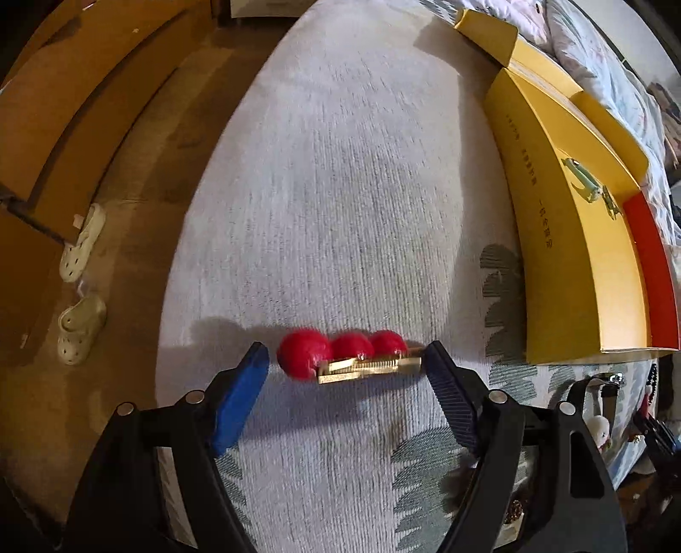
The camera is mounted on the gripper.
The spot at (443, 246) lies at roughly 13.3 centimeters from the camera.
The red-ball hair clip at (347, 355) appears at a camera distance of 10.7 centimeters.
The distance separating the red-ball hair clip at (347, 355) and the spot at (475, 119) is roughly 20.5 centimeters.
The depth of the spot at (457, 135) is 15.8 centimeters.
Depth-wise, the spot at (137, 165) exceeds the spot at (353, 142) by 40.8 centimeters.
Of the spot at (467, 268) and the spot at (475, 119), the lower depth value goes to the spot at (467, 268).
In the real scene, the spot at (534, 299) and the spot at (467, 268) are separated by 4.8 centimeters, point to point.
